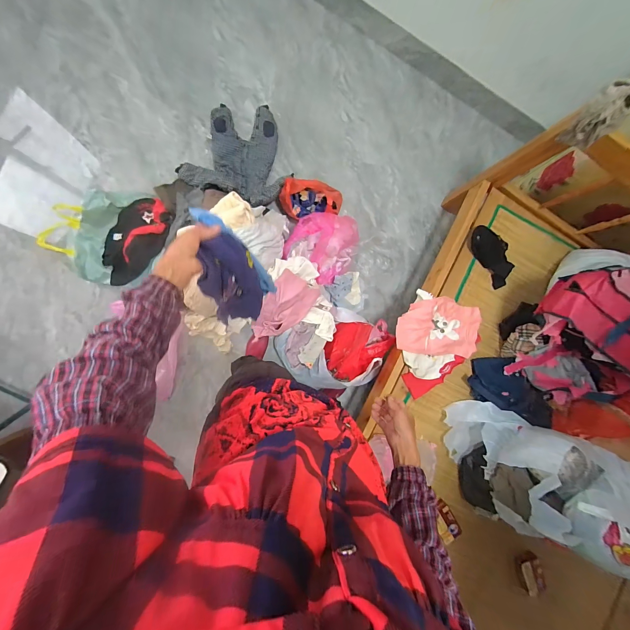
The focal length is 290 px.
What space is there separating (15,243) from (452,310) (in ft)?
5.311

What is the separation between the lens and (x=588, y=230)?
1.045m

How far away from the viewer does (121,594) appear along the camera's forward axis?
142mm

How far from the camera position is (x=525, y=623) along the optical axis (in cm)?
102.6

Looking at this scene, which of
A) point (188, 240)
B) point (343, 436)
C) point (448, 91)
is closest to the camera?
point (343, 436)

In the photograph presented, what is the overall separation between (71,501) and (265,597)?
0.132 meters

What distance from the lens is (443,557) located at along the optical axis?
1.261ft

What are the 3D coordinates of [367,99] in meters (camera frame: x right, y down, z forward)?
(0.227, -0.936, 1.243)

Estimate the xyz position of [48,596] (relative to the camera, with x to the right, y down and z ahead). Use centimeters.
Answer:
(-11.5, 12.2, 12.3)

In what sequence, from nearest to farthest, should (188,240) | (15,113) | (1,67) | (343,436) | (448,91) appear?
1. (343,436)
2. (188,240)
3. (1,67)
4. (448,91)
5. (15,113)

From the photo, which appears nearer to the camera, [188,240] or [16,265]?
[188,240]

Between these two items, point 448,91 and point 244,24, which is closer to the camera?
point 244,24

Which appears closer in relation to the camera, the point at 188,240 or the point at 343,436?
the point at 343,436

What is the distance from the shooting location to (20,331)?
1.061 metres

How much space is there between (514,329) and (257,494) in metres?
1.107

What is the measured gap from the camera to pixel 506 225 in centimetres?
108.2

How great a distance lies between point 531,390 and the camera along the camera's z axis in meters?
1.019

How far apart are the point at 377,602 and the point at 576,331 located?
0.920 meters

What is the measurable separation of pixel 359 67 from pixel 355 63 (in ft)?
0.065

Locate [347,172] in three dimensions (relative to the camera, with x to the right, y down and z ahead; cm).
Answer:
(14.4, -64.0, 128.2)

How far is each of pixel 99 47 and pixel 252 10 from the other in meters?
0.608

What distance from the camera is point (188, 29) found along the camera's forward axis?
1.133 m

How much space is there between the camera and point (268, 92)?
121.9cm
